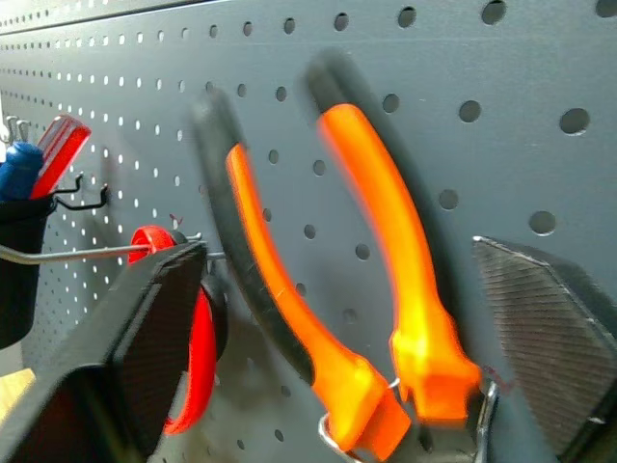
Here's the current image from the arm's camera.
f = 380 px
more remote of the surface at (x=558, y=267) and the surface at (x=480, y=74) = surface at (x=480, y=74)
the surface at (x=157, y=135) camera range (inches) = 8.9
estimated depth of the surface at (x=301, y=202) (inches) = 6.2
